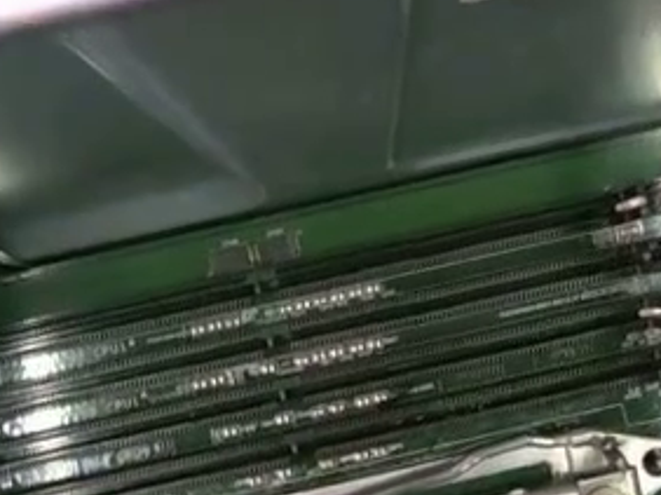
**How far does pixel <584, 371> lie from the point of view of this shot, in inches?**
roughly 6.8 in

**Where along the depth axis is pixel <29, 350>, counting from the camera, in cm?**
roughly 17.8 cm

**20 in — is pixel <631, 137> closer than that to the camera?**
yep

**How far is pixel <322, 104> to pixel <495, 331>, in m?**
roughly 0.082 m

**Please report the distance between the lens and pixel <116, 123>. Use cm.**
roughly 10.1 cm

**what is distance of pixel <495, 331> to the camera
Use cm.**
roughly 17.4 cm

